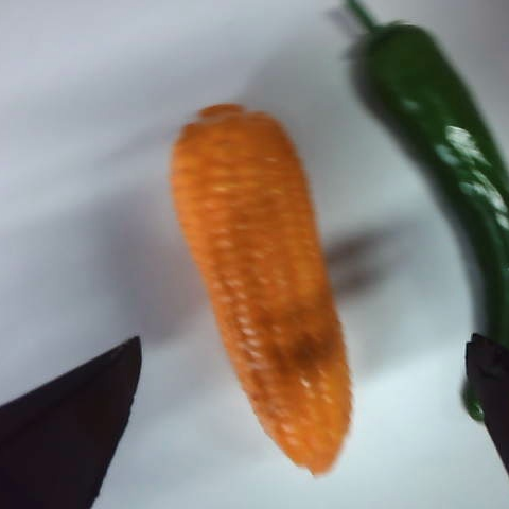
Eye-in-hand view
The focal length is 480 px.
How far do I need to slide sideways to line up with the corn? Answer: The horizontal offset in the image from the tool tip to the corn is 2.1cm to the left.
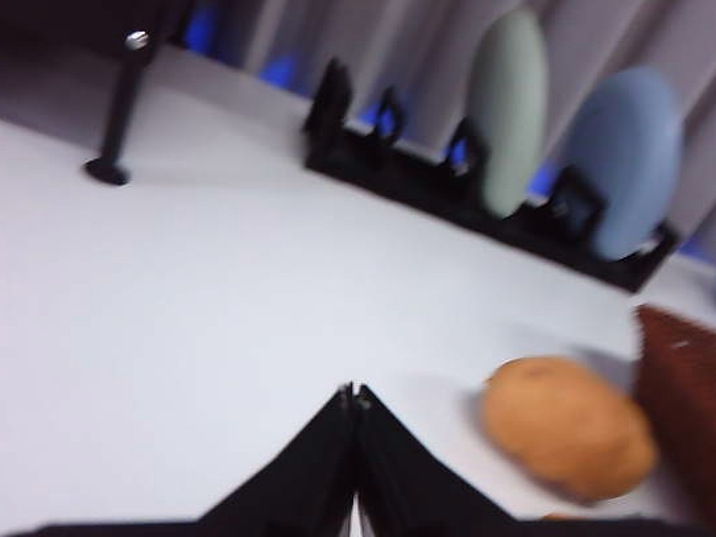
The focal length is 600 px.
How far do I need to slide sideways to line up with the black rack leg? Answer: The horizontal offset in the image from the tool tip to the black rack leg is 16.3cm to the left.
